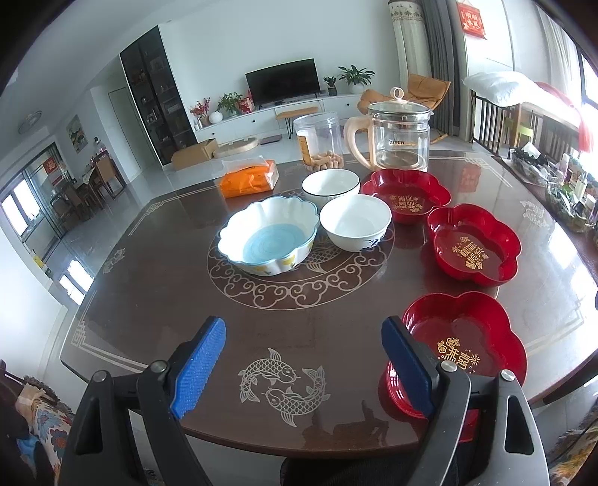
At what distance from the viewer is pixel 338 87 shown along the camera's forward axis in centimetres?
220.6

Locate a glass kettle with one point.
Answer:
(398, 137)

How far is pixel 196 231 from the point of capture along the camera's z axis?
50.9 centimetres

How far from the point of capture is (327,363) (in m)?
0.252

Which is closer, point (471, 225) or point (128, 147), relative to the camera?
point (471, 225)

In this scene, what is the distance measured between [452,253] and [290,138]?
2609mm

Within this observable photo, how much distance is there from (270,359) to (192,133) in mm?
3305

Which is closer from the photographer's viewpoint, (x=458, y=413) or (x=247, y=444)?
(x=458, y=413)

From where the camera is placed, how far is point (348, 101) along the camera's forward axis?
2.227 meters

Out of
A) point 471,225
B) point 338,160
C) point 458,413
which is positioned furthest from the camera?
point 338,160

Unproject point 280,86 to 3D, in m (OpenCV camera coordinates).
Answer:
(-0.268, -2.069, 2.225)

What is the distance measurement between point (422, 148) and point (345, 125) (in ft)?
0.617

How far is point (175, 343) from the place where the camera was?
1.000 ft

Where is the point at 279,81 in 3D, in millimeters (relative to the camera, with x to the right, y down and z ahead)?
(-285, -2117, 2178)

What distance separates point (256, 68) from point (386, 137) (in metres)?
2.714

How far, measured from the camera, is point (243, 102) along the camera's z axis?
7.580ft

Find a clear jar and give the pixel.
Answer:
(320,144)

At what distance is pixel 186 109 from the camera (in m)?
2.320

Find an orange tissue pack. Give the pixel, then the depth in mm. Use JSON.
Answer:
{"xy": [249, 178], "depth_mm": 547}

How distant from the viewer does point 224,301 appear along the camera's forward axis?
0.347 meters
